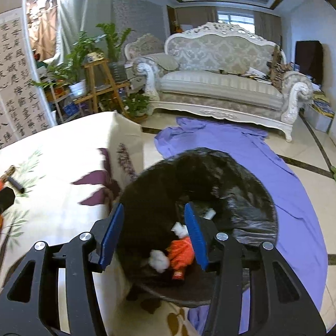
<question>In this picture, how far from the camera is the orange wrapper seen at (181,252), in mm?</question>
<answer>284</answer>
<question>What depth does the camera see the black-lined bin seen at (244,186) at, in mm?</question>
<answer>285</answer>
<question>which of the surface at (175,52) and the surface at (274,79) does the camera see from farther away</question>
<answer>surface at (175,52)</answer>
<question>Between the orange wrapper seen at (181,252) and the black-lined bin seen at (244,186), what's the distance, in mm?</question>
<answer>178</answer>
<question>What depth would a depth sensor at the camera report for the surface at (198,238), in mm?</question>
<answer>83</answer>
